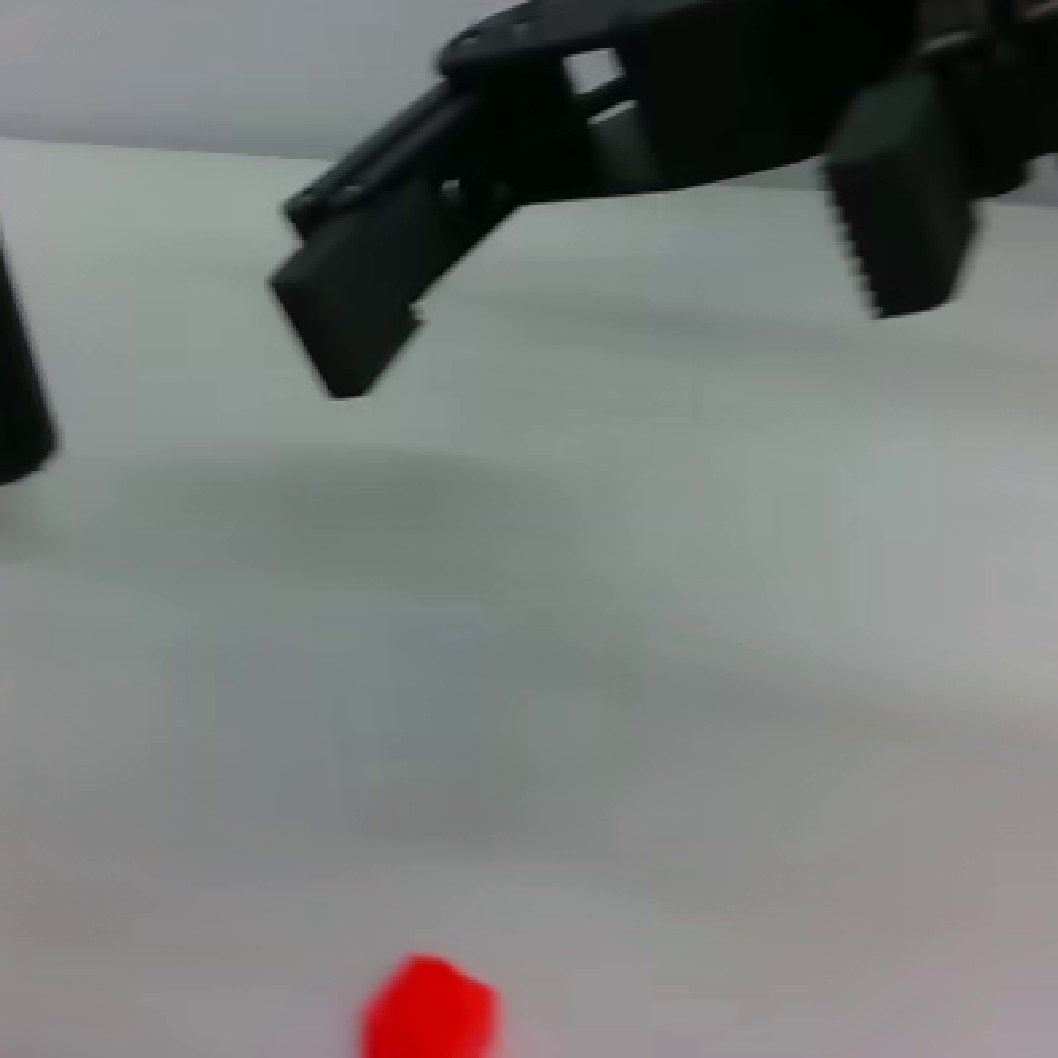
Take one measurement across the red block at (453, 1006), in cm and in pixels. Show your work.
True span ~ 2.1 cm
Opposite edges: (367, 1006), (502, 1006)
Span in pixels = 502 - 367 = 135 px
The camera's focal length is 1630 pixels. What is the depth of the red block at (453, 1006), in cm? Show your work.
Distance from the camera = focal length * true span / span in pixels = 1630 * 2.1 / 135 = 25.4 cm
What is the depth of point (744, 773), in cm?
32.5
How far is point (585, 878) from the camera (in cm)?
29.5
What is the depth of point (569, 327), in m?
0.564
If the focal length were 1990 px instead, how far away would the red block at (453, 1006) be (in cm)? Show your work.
Distance from the camera = focal length * true span / span in pixels = 1990 * 2.1 / 135 = 31.0 cm
